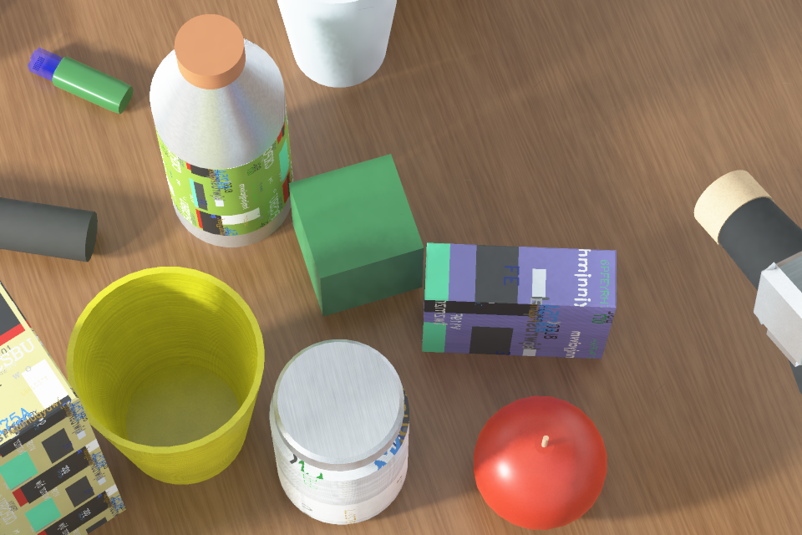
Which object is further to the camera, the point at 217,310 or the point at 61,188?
the point at 61,188

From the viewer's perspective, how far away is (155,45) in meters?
1.09

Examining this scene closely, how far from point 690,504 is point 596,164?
180 mm

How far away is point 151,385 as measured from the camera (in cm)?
101.9

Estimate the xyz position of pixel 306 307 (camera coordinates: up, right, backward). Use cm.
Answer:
(-1.9, -4.6, -103.9)

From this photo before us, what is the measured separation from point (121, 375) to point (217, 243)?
9.1cm

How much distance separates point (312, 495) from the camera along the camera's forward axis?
95.5cm

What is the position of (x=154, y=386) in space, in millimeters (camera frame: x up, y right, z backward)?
(-57, -118, -1019)

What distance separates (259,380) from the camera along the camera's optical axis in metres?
0.93

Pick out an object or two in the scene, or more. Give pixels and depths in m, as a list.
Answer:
- cup (169, 370): 1.022 m
- box (518, 300): 0.964 m

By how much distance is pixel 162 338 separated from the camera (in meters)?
1.00

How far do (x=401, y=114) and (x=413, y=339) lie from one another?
12.1 centimetres

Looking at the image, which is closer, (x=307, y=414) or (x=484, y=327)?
(x=307, y=414)

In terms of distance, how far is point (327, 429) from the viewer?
2.995 ft

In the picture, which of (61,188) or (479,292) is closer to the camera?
(479,292)

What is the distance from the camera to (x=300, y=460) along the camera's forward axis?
92.5cm

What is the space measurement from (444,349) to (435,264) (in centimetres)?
6.8

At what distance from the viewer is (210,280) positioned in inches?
37.13
